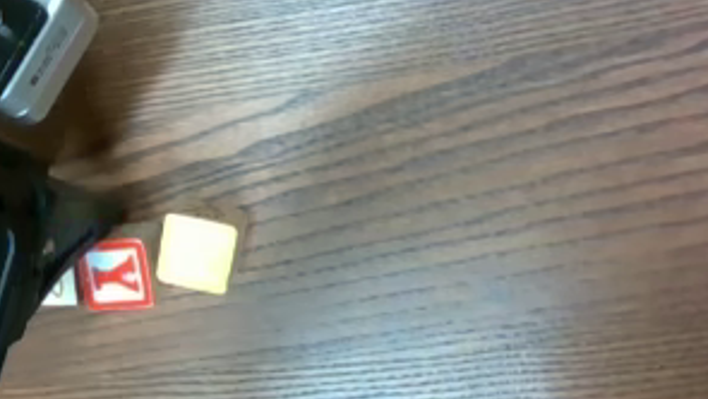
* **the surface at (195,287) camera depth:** 31 cm.
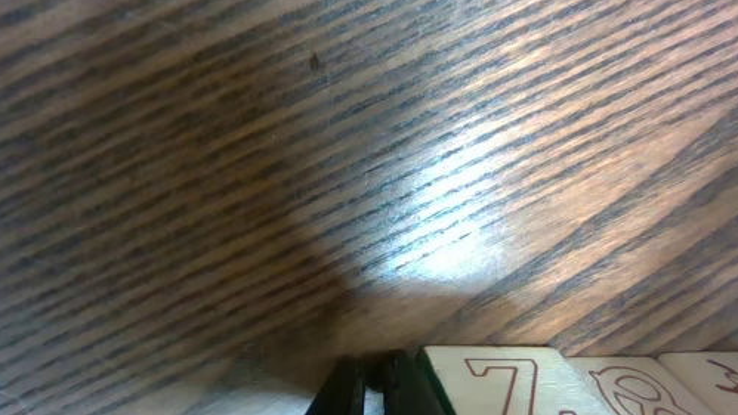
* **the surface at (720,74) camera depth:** 9 cm.
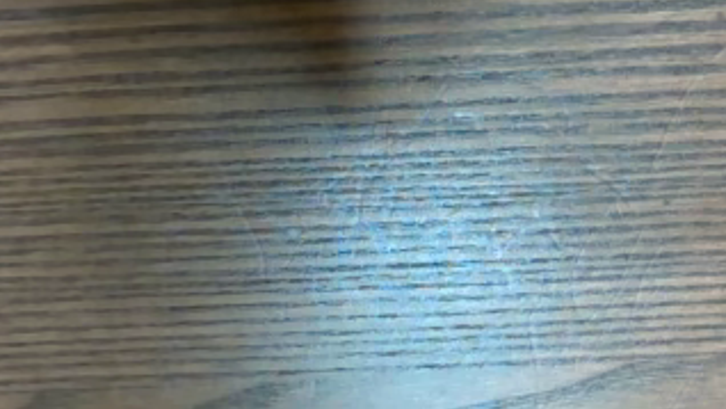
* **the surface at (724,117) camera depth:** 12 cm.
